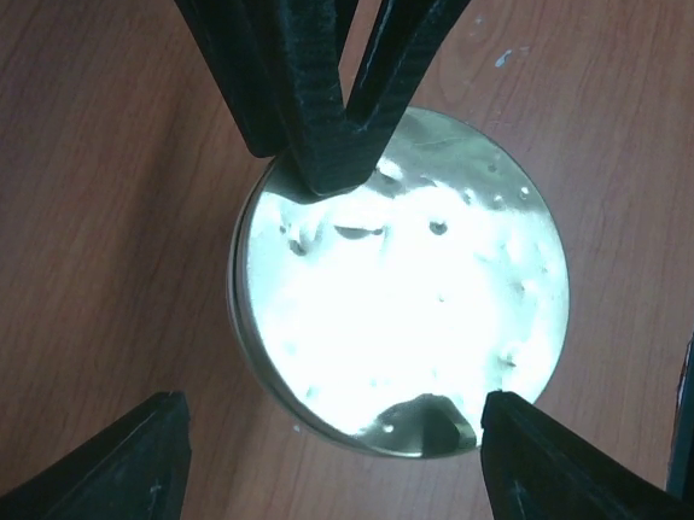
Q: What depth would a depth sensor at the camera report for the spot at (668, 325)? A rough figure will do. Say it as you would aloud.
A: Two hundred five millimetres.
Q: If you stretched a string from the spot at (17, 10) straight to the spot at (368, 428), how long would it be? A rough figure will do. Say it as you would aloud.
A: One hundred eighty-six millimetres.
Q: How far off is the spot at (550, 290) from the spot at (589, 414)? A rough figure will do. Say it as you would aloud.
A: One hundred eight millimetres.
Q: How do the spot at (368, 428) and the spot at (17, 10) compare, which is closer to the camera?
A: The spot at (368, 428).
